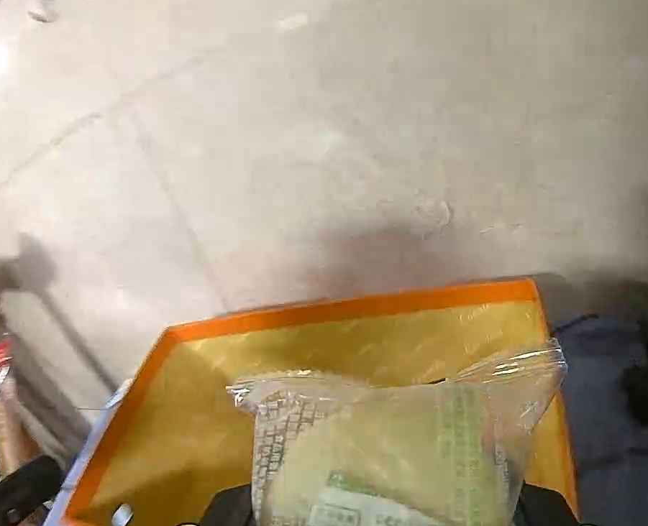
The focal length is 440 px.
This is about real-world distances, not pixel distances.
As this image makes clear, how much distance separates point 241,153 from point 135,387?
219mm

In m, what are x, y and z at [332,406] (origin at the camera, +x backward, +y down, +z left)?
(-0.096, 0.032, -0.002)

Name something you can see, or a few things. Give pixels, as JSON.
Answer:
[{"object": "orange box", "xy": [316, 366]}]

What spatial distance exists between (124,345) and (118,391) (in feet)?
0.24

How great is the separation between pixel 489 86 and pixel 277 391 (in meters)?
0.27

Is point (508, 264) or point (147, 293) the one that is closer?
point (508, 264)

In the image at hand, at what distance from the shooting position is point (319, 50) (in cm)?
29.5

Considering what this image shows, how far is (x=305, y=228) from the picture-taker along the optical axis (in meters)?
0.38

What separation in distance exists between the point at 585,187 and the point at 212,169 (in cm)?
30.3

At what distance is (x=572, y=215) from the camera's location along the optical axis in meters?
0.31

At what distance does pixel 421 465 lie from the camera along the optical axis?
0.261ft

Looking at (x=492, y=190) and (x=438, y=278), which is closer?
(x=492, y=190)

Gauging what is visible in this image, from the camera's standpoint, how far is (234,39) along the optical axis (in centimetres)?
30.2

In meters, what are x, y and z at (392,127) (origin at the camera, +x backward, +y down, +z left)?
(-0.314, -0.101, -0.047)

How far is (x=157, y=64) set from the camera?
326 mm

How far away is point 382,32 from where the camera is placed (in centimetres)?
27.7

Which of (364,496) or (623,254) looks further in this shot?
(623,254)

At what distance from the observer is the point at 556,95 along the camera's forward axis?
0.27 meters
